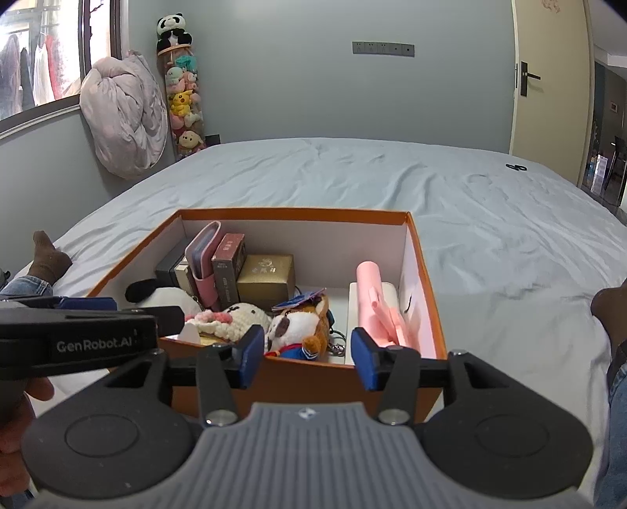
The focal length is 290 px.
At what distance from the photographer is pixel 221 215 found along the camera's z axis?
1.147 ft

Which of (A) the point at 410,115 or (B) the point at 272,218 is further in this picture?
(A) the point at 410,115

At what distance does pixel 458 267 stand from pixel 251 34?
1715 mm

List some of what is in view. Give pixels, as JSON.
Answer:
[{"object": "white slab", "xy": [352, 309]}]

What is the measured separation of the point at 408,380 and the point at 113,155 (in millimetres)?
1529

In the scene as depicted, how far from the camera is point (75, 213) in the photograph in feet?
3.57

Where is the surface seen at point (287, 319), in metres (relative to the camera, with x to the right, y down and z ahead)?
(-0.018, 0.047, 0.256)

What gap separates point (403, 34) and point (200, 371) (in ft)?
5.81

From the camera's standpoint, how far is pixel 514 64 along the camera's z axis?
1.06 metres

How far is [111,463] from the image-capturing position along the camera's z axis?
37mm

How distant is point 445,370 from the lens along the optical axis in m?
0.08

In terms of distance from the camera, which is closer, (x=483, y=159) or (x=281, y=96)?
(x=483, y=159)

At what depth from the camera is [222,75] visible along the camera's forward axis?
1.48 m

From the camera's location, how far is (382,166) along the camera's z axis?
2.666 ft

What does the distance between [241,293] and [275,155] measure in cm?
76.2

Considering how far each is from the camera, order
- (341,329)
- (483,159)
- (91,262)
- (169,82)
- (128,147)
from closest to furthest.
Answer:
(341,329) < (91,262) < (483,159) < (128,147) < (169,82)

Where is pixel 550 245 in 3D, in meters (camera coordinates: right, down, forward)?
(0.482, -0.041, 0.441)

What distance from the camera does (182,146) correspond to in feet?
5.11
